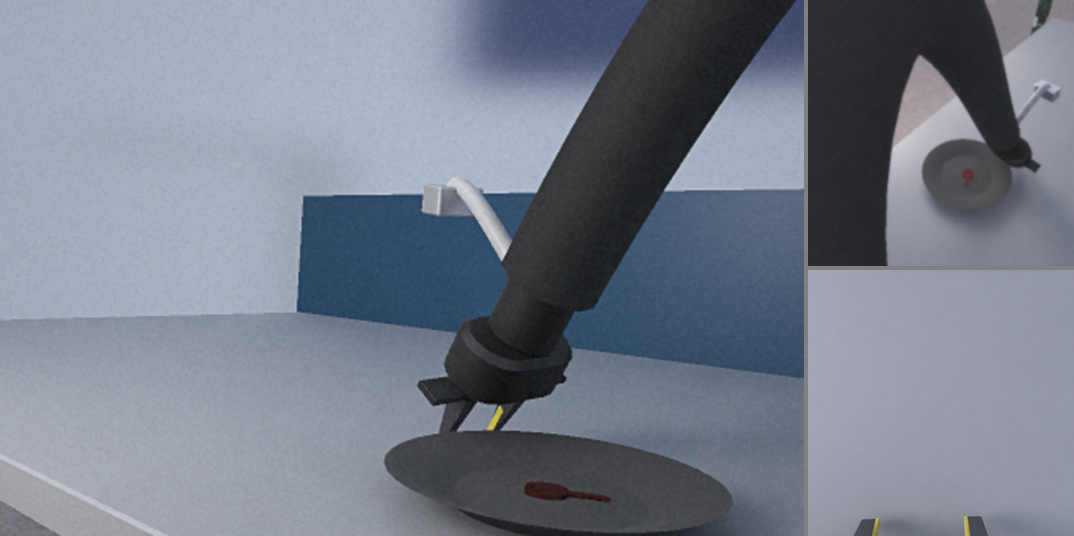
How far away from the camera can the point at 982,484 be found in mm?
173

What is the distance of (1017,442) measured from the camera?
17.8 cm

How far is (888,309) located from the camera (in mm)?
185

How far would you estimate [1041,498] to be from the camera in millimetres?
174

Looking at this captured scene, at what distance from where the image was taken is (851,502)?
0.550 feet

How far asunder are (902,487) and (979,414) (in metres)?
0.06

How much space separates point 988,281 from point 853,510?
0.498 ft

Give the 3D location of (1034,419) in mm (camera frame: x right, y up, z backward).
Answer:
(53, -10, -181)

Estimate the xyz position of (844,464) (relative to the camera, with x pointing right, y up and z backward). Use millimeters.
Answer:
(-52, -33, -170)

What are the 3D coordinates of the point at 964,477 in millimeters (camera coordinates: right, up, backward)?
(13, -41, -173)

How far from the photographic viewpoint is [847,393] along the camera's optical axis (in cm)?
17.6

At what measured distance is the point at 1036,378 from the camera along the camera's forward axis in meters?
0.18

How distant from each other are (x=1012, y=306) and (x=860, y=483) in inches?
5.29

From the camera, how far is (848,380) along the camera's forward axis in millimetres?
177

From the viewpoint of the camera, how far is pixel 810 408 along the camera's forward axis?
6.84 inches
